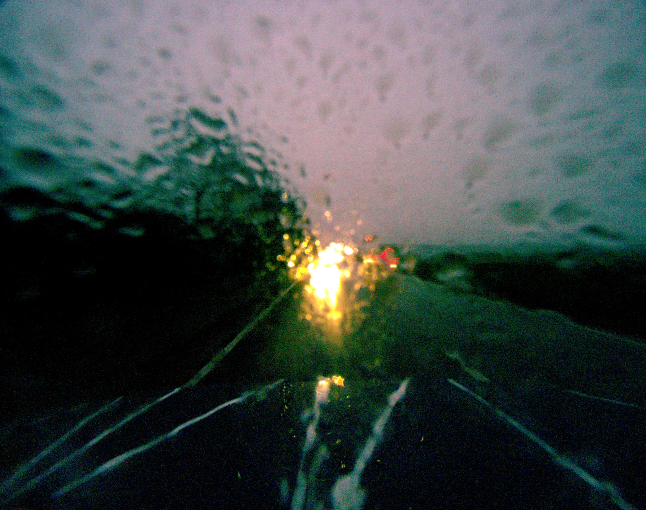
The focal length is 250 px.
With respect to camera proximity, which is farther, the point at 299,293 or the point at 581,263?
the point at 581,263

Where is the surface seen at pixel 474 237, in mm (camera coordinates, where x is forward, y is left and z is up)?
(2063, -1283, 144)

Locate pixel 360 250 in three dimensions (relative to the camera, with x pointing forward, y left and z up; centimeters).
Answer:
(272, -41, 4)

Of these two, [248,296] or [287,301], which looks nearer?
[287,301]

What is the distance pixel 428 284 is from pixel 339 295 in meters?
5.84

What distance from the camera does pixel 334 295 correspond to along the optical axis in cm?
933

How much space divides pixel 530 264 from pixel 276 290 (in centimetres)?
4087

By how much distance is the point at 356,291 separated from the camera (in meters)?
10.3

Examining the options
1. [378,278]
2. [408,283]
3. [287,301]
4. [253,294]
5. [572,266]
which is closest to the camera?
[287,301]

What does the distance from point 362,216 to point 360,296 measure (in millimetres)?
7065

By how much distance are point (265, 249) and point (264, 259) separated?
5.99 feet

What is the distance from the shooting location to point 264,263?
31.9m

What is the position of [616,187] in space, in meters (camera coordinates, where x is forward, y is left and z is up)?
(1.71, -2.07, 0.48)

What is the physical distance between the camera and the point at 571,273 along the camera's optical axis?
78.1ft

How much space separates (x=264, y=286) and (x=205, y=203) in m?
12.7

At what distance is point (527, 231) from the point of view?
6.78 feet

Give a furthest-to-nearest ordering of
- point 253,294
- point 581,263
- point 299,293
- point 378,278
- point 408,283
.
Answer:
point 581,263 → point 378,278 → point 408,283 → point 253,294 → point 299,293

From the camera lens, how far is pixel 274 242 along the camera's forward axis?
37.9m

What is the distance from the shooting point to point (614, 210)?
1678mm

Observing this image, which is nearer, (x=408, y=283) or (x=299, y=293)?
(x=299, y=293)

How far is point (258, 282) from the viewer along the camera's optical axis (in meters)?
17.1

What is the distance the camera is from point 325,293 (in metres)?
10.1

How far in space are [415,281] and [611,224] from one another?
12548mm
